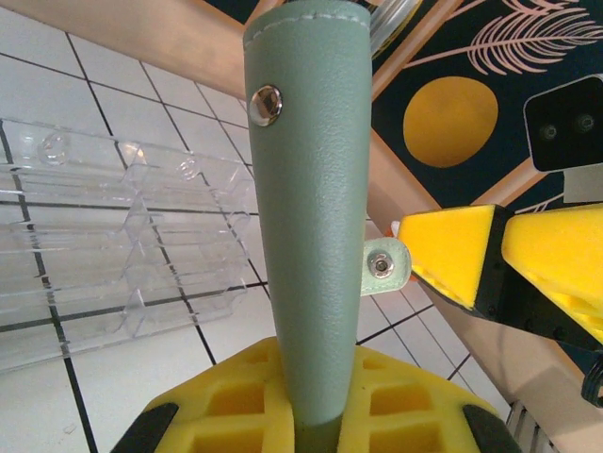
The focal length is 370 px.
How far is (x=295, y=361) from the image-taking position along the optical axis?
0.063 meters

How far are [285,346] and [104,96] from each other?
0.469 metres

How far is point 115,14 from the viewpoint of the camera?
0.519 m

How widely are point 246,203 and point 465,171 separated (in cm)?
44.8

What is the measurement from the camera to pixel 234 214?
450 millimetres

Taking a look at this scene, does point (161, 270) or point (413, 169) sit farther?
point (413, 169)

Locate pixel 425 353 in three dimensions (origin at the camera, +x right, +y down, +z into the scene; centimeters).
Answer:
(18.1, 18.0, 53.5)

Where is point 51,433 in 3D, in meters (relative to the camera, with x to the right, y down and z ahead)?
(-0.136, 0.112, 0.201)

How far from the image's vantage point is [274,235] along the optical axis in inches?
2.45

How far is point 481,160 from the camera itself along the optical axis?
68.8cm

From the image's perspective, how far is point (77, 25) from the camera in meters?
0.504

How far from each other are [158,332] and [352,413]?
0.254m

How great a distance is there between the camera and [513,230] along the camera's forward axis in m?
0.123

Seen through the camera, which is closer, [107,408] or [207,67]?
[107,408]

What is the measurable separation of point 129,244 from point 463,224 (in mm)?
263

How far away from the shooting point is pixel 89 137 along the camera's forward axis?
374mm

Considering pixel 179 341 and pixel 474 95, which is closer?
pixel 179 341

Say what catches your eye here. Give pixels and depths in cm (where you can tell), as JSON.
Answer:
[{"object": "grey-green card holder", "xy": [311, 227], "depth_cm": 5.9}, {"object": "clear tiered plastic rack", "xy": [105, 245]}]
